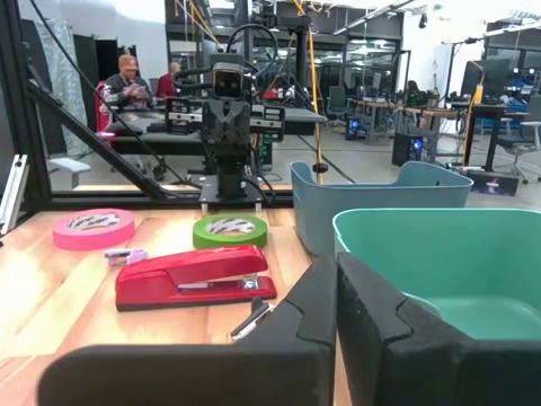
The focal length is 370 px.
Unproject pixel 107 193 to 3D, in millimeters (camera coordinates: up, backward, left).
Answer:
(19, -780, 332)

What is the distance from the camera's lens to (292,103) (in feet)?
5.19

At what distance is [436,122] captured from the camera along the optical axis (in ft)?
16.94

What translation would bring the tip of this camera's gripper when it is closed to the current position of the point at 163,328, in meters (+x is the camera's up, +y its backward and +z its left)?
(-0.113, -0.285, 0.131)

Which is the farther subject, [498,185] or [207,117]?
[498,185]

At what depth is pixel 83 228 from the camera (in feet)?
1.99

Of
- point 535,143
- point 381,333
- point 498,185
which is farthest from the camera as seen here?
point 535,143

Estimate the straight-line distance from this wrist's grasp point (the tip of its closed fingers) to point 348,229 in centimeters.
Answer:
29.8

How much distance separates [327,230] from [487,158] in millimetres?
4817

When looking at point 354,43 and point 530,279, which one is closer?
point 530,279

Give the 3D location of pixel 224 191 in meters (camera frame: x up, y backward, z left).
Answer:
(0.024, -0.757, 0.091)

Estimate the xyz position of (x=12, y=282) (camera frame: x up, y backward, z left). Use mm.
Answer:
(-99, -478, 318)

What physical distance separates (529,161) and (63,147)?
680.1cm

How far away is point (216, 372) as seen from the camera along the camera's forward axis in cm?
3.6

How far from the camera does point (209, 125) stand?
562 millimetres

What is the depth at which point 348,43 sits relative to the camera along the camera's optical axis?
19.071 ft

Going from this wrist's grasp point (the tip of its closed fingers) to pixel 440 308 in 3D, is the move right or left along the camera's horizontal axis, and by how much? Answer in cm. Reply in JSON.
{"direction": "right", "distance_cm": 18.1}

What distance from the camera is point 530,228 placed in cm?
40.7

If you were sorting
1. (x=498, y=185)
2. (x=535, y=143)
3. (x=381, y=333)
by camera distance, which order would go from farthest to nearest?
(x=535, y=143)
(x=498, y=185)
(x=381, y=333)

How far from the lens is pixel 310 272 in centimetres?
8.9

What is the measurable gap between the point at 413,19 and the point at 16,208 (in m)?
6.29

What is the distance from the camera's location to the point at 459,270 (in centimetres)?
42.8

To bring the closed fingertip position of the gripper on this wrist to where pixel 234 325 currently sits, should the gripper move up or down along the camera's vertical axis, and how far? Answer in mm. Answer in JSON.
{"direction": "down", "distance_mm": 113}

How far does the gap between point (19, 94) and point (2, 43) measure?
0.08 metres

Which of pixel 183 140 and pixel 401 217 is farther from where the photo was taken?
pixel 183 140

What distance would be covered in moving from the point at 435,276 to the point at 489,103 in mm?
4652

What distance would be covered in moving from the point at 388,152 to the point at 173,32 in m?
3.78
